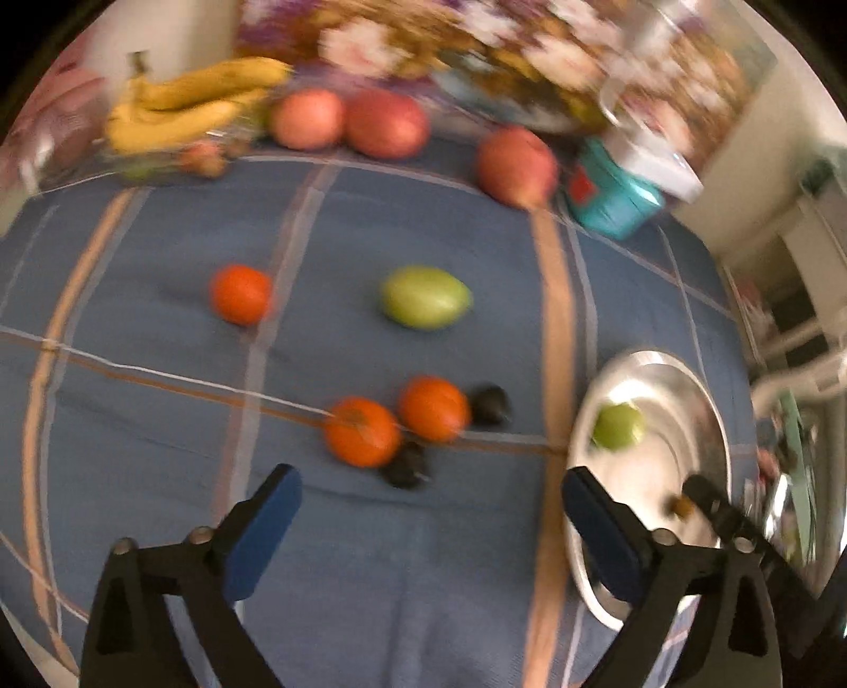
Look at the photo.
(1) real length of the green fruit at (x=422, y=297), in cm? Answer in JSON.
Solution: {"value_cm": 5.8}
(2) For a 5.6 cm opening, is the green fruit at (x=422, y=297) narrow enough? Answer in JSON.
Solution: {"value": true}
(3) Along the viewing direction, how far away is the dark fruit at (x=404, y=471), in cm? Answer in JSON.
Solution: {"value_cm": 16.8}
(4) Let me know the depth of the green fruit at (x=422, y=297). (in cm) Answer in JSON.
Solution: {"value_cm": 18.7}
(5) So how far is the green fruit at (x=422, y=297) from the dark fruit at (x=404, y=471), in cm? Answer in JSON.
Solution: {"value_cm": 9.9}
